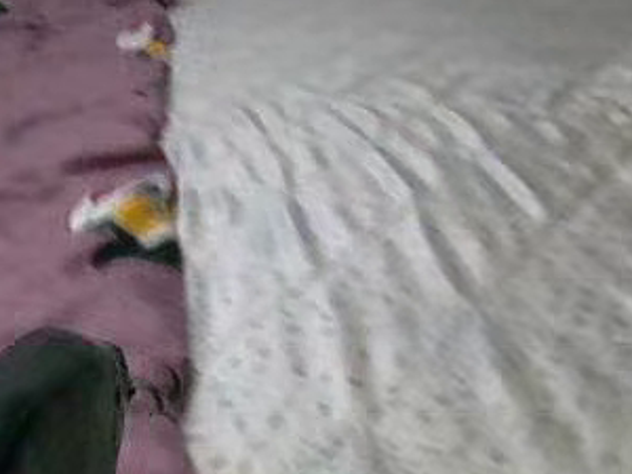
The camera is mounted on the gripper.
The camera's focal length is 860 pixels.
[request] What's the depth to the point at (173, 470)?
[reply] 0.290 meters
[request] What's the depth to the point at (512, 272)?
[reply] 0.448 meters
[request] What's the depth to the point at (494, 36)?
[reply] 0.896 meters
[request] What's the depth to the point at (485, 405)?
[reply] 0.348 meters
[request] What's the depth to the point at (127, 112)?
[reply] 0.736 meters
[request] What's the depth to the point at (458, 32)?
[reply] 0.934 meters
